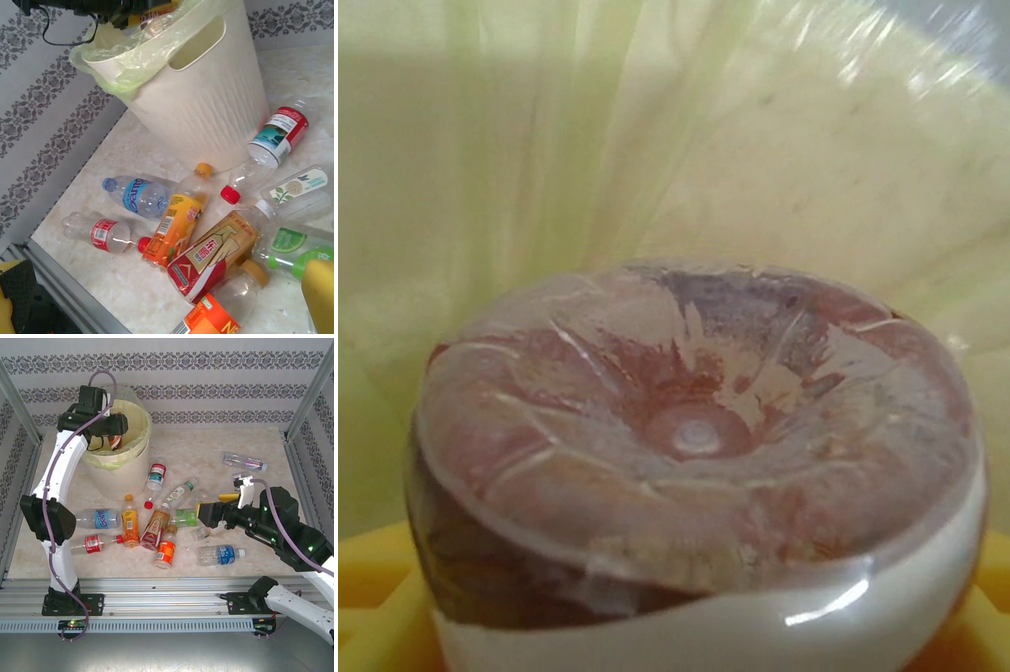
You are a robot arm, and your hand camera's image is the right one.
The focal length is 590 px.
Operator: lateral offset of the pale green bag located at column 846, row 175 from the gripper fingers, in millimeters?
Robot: 41 mm right
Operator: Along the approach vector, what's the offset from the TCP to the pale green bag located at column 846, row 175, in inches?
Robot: 3.4 in
